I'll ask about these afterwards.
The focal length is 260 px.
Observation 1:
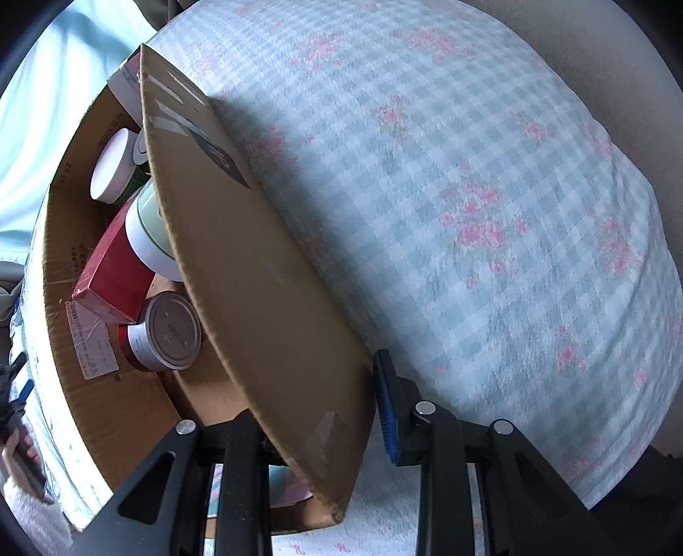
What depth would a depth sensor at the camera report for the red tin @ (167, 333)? 22.9 centimetres
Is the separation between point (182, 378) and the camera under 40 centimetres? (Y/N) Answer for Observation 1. Y
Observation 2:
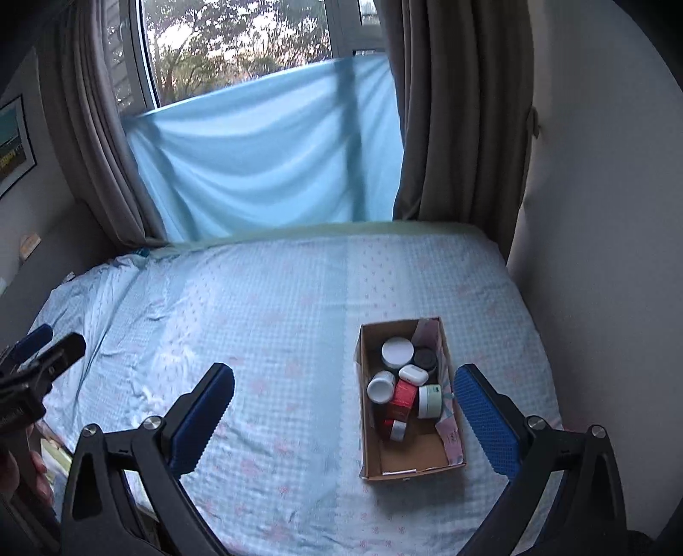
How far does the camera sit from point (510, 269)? 94.4 centimetres
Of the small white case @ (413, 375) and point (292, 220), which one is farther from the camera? Point (292, 220)
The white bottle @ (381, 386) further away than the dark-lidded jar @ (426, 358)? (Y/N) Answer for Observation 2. N
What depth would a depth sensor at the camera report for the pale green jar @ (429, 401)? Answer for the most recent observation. 45.6 centimetres
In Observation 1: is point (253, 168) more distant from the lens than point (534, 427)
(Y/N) Y
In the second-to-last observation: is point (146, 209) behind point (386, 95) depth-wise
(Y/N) N
